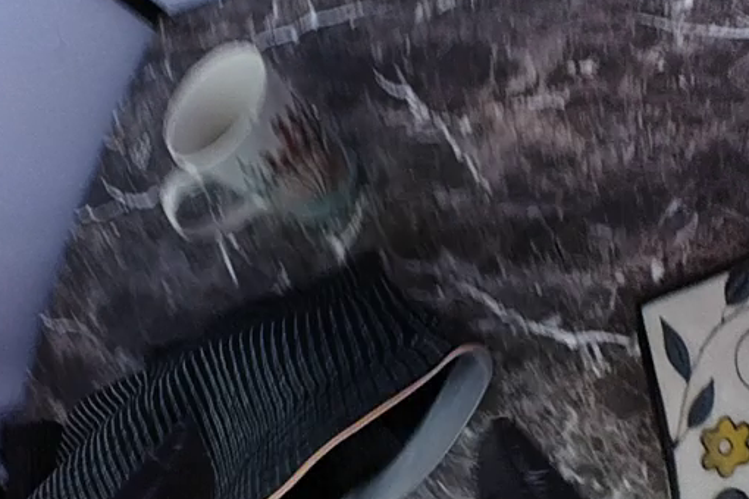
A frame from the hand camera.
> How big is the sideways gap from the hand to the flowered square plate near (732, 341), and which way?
22.4 cm right, more or less.
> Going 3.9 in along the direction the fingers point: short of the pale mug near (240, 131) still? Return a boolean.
True
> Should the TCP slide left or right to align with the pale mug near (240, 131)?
Should be left.
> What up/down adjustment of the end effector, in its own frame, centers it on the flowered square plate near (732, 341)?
Shift 7.4 cm down.
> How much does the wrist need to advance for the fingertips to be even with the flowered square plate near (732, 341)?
10.9 cm from the fingertips.
